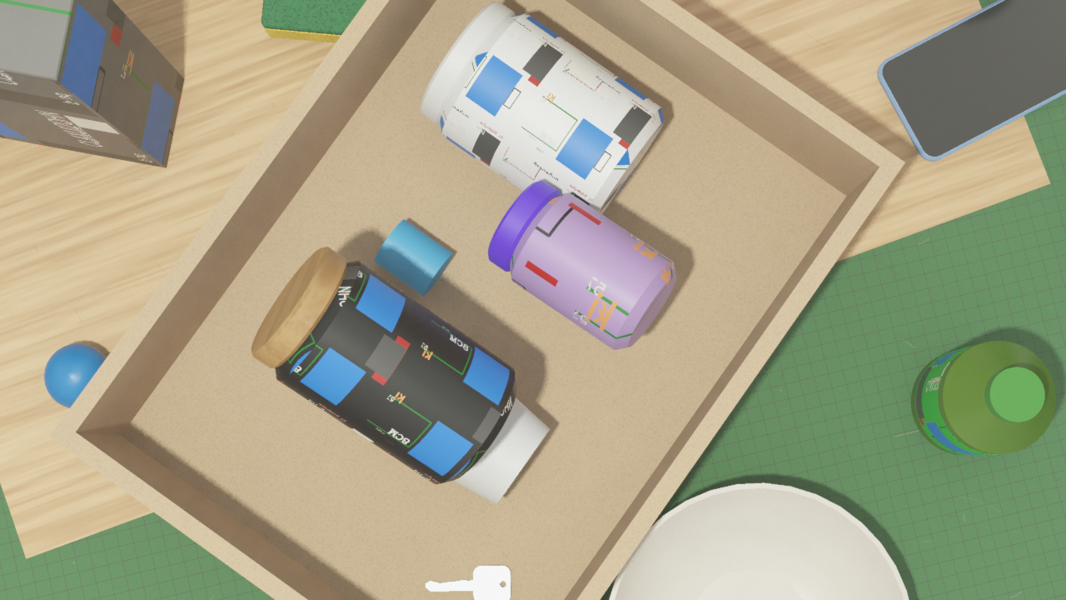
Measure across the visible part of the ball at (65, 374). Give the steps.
Actual size ≈ 3.7 cm
Endpoints: (50, 395), (87, 345)
Size in pixels = √((87 − 50)² + (395 − 345)²) = 62 px
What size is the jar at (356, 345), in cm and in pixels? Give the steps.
Actual size ≈ 14.1 cm
Endpoints: (280, 295), (495, 438)
Size in pixels = √((495 − 280)² + (438 − 295)²) = 258 px
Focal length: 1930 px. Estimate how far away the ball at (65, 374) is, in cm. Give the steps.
Distance = focal length × actual size ÷ size in pixels = 1930 × 3.7 ÷ 62 = 115.2 cm
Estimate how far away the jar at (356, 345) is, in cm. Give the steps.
Distance = focal length × actual size ÷ size in pixels = 1930 × 14.1 ÷ 258 = 105.5 cm
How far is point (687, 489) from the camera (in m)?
1.19
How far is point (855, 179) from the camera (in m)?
1.14
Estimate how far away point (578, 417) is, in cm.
118.6
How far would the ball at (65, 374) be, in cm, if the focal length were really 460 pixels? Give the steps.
Distance = focal length × actual size ÷ size in pixels = 460 × 3.7 ÷ 62 = 27.5 cm
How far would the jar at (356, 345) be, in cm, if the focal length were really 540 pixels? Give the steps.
Distance = focal length × actual size ÷ size in pixels = 540 × 14.1 ÷ 258 = 29.5 cm
